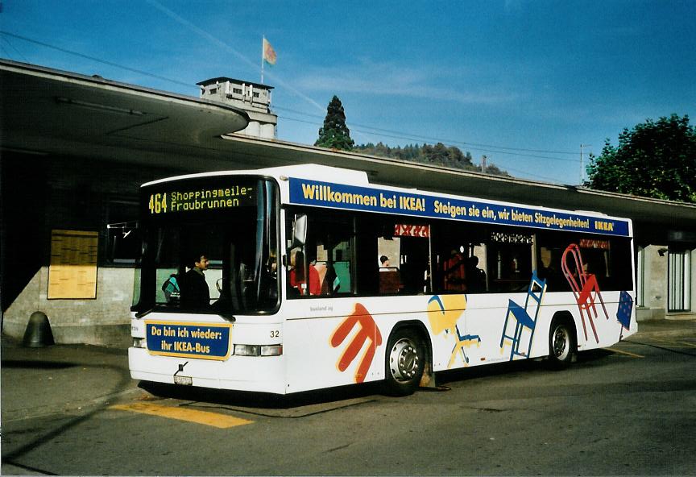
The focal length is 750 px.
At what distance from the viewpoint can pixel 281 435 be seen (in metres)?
7.91

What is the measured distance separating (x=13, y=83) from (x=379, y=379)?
20.6 ft

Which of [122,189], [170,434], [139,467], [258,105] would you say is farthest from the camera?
[258,105]

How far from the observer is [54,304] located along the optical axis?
1536 cm

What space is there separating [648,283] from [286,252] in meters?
25.0

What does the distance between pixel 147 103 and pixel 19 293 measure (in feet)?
21.3

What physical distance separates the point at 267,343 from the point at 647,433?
13.9 ft

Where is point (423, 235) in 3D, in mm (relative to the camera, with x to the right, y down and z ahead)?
(1119, -42, 11211)

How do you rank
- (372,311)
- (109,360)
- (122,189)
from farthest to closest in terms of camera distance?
(122,189) > (109,360) > (372,311)

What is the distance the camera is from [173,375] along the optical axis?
30.8 feet

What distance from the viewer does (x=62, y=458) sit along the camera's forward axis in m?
6.87

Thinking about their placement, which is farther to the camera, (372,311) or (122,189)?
(122,189)

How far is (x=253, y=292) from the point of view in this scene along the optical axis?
8836 mm

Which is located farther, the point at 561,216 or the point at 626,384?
the point at 561,216

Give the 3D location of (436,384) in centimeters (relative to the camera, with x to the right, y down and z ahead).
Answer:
(137, 228, 1175)

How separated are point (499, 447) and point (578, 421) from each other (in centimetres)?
180

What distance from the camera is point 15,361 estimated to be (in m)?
12.8

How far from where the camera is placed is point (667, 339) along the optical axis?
864 inches

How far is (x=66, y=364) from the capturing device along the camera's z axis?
41.5 feet

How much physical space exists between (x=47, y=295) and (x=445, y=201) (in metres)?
8.51

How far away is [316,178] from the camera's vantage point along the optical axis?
9594 mm

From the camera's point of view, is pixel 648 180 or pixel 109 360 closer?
pixel 109 360

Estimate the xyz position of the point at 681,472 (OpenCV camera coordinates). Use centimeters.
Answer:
(281, 198, 638)
